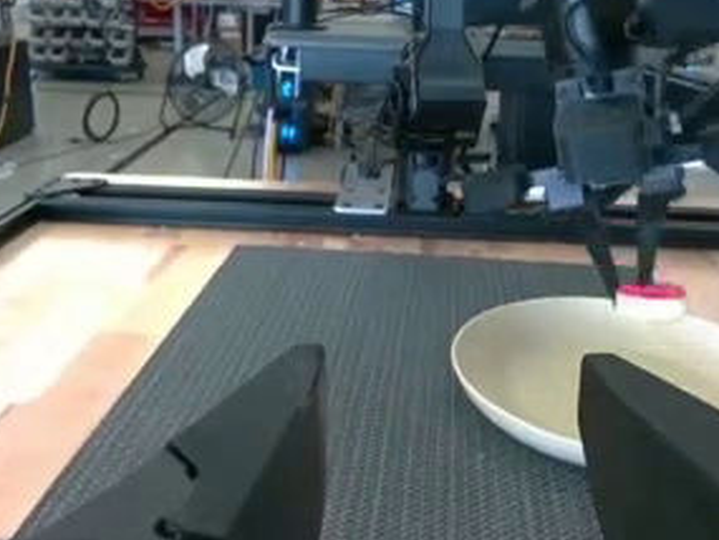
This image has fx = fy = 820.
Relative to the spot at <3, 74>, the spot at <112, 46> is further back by 0.846 meters.
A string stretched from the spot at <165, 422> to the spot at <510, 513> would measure 0.184 meters.
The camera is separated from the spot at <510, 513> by 0.377 meters.
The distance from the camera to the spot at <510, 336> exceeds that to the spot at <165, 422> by 0.075 meters.
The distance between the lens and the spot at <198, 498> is 0.066 meters.
